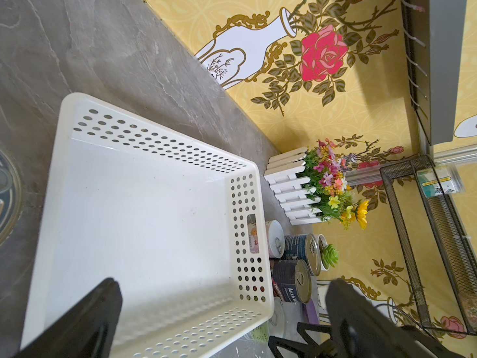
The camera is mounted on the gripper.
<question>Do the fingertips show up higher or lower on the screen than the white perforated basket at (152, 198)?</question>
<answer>In the photo, the fingertips appear lower than the white perforated basket at (152, 198).</answer>
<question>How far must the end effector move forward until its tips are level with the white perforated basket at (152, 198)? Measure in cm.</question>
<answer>The white perforated basket at (152, 198) is 21.4 cm ahead.</answer>
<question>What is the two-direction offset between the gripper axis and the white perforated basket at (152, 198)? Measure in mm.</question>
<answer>To center the white perforated basket at (152, 198) on the tool axis, the gripper moves 103 mm left and 102 mm down.</answer>
